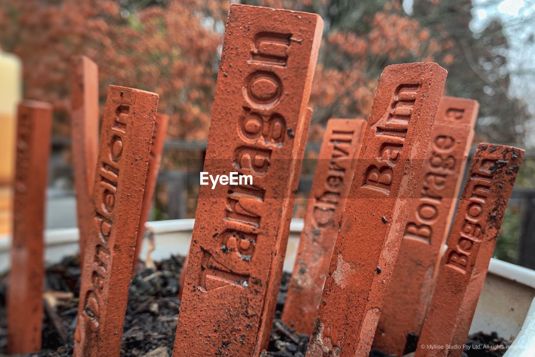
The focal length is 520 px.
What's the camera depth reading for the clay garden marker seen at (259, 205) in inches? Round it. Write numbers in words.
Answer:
eight inches
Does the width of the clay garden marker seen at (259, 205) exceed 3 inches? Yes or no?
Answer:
no
